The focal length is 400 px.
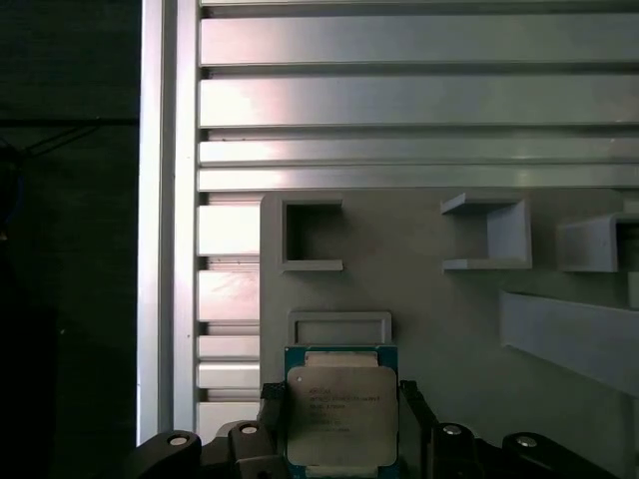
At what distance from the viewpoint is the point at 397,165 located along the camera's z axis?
244 millimetres

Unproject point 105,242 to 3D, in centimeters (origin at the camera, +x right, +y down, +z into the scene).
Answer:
(-58.3, -0.2, 108.2)

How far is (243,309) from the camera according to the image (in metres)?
0.24

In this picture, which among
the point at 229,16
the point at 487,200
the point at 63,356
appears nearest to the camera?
the point at 487,200

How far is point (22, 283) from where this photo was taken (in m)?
1.08

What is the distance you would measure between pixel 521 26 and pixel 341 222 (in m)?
0.17

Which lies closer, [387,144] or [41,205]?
[387,144]

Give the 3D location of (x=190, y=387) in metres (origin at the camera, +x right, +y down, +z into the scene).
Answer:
(-0.077, 0.087, 0.239)

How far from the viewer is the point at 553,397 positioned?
0.752 ft

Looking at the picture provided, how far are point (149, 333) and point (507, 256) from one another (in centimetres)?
21.2

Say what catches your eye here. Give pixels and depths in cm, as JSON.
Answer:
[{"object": "cpu", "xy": [340, 415], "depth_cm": 15.1}]

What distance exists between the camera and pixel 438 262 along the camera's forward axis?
23.4 cm

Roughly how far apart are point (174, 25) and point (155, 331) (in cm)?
19.5

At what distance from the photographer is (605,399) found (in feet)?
0.75

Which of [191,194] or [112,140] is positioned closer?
[191,194]

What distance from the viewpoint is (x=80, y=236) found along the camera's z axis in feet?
3.56

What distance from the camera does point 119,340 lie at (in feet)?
3.49

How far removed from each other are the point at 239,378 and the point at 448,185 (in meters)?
0.17
